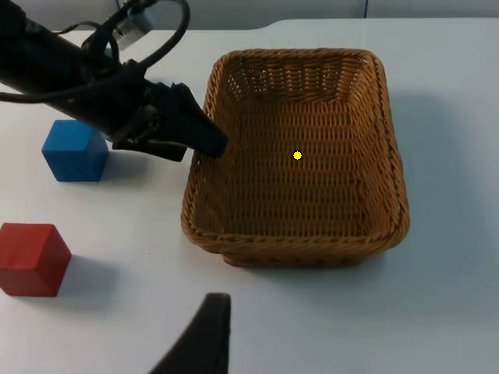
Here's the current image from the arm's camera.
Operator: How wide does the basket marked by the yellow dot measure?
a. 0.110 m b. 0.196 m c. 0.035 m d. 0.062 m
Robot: b. 0.196 m
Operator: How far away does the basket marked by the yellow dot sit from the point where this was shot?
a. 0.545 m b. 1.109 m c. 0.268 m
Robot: a. 0.545 m
